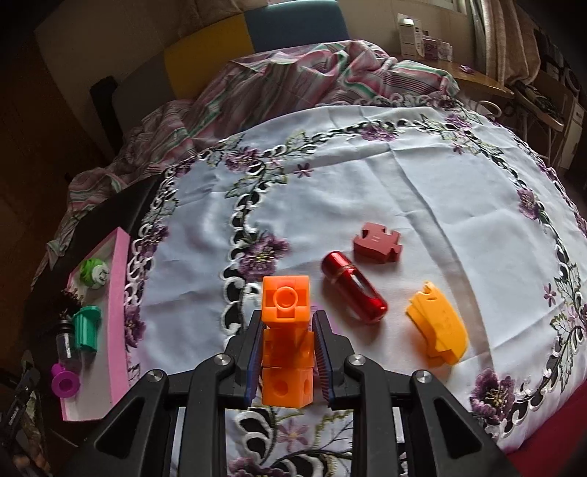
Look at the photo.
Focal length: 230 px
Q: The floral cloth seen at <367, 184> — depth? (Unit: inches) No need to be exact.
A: Approx. 10 in
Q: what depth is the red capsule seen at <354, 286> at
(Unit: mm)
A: Approx. 175 mm
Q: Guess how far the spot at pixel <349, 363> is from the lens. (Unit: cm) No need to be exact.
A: Approx. 8 cm
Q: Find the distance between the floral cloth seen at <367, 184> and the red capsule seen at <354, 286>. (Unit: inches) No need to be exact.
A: Approx. 6 in
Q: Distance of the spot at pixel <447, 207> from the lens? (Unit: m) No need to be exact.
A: Approx. 0.22 m
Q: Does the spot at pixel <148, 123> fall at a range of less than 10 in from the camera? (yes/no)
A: No
